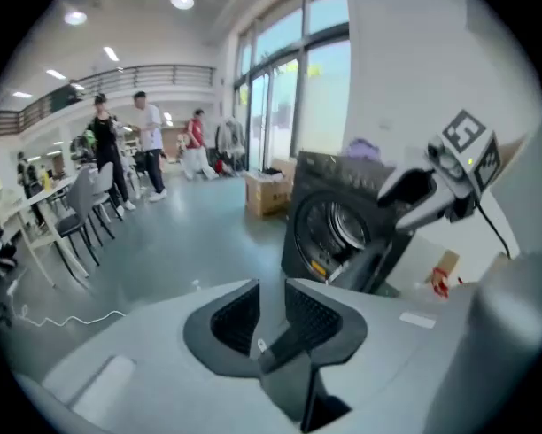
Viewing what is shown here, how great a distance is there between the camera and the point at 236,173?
3314 mm

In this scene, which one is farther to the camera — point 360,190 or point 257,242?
point 257,242

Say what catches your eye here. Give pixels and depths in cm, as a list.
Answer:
- cardboard box [264,192]: 152.0 cm

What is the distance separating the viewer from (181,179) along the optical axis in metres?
2.99

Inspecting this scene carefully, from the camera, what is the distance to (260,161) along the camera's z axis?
9.150ft

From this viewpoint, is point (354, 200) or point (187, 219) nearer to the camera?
point (354, 200)

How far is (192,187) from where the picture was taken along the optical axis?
2.52 m

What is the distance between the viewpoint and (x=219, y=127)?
9.408ft

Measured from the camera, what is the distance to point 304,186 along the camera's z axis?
0.67 meters

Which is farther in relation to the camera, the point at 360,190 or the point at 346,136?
the point at 346,136

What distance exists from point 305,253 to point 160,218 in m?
1.76

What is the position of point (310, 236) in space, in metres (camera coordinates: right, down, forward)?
(0.231, 0.112, 0.762)

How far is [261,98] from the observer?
2218 millimetres

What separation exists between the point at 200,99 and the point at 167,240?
4.61 metres

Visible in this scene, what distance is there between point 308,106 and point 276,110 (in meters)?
0.75

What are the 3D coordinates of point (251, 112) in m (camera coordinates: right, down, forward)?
(-0.472, -2.469, 2.647)

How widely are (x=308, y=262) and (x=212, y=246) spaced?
871 millimetres

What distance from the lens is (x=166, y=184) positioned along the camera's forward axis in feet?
8.41
